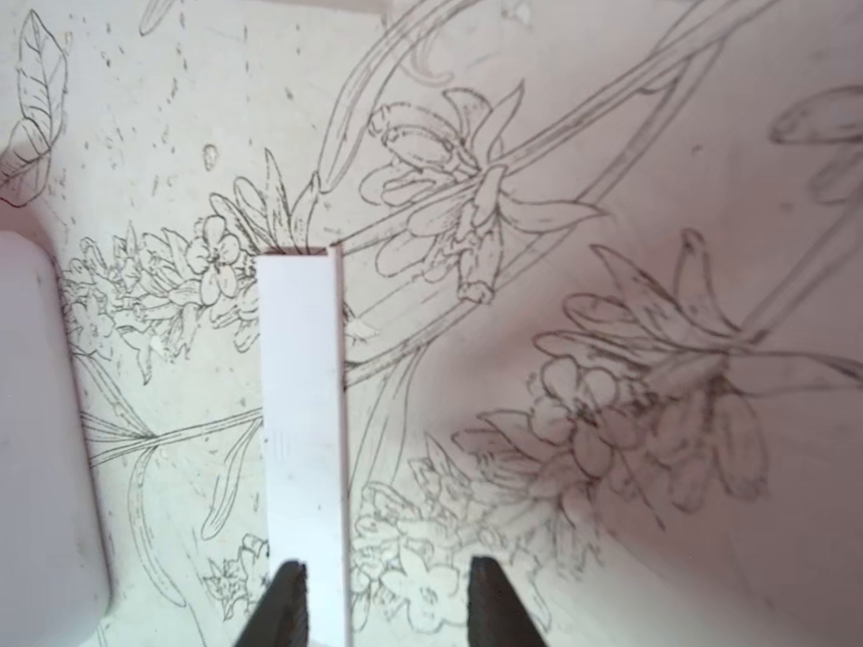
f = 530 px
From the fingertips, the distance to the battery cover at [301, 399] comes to 5.3 cm.
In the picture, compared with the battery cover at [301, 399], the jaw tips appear lower.
